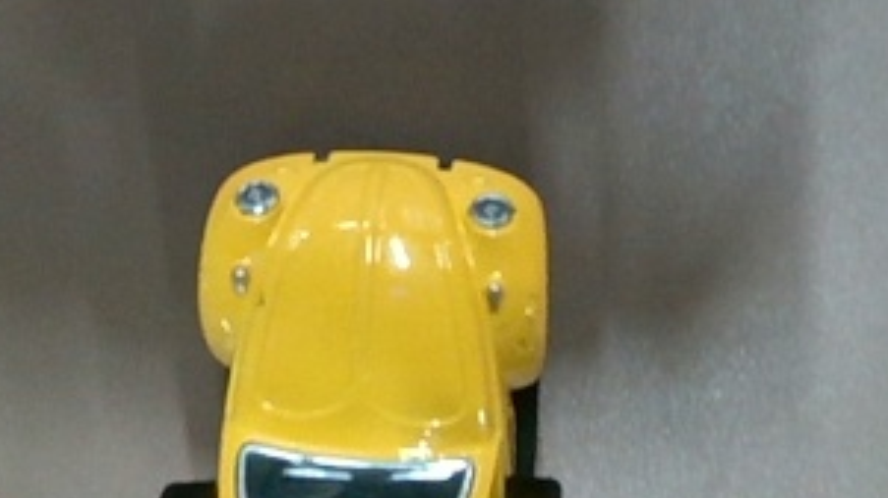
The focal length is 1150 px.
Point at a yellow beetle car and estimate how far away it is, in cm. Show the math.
Location: (376, 284)
Endpoints: (222, 486), (500, 486)
Size in the image = 500 - 222 = 278 px
Physical size: about 3.3 cm
Depth = focal length * physical size / size in the image = 1150 * 3.3 / 278 = 13.7 cm
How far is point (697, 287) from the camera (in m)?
0.16
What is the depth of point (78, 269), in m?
0.16
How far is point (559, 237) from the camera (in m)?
0.16
